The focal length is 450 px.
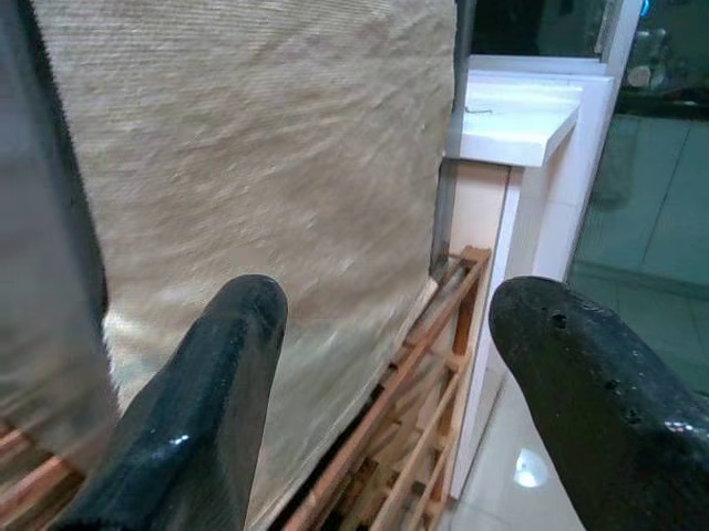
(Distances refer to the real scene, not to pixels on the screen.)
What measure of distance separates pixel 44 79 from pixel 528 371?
0.474 ft

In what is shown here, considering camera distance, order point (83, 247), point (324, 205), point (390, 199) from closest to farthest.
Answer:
point (83, 247) < point (324, 205) < point (390, 199)

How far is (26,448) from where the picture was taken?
30.5 cm

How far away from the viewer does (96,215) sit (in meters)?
0.143

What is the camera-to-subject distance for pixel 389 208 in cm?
30.4

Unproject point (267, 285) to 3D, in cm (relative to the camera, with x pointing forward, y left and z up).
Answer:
(9.7, 1.8, -0.5)

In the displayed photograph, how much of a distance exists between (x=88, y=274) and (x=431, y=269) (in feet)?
1.126

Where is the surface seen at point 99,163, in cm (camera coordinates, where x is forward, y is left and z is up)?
(13.7, 7.7, 3.0)

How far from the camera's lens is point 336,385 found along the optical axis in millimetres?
280

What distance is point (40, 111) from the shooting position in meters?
0.130

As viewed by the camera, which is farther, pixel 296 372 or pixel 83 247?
pixel 296 372

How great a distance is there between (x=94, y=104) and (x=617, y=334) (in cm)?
14.3

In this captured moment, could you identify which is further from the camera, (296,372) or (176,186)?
(296,372)

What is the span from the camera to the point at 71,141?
13.2cm

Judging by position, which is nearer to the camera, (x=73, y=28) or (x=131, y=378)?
(x=73, y=28)

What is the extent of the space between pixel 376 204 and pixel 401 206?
0.047 m

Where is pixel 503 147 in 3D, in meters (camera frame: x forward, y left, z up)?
(0.558, -0.190, 0.143)

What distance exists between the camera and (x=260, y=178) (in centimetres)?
18.6

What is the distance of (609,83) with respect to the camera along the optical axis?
910mm

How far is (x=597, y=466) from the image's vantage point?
6.6cm

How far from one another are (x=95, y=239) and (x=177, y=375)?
0.105m

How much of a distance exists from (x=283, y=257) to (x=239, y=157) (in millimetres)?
53

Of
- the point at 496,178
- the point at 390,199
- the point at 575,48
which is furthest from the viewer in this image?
the point at 575,48
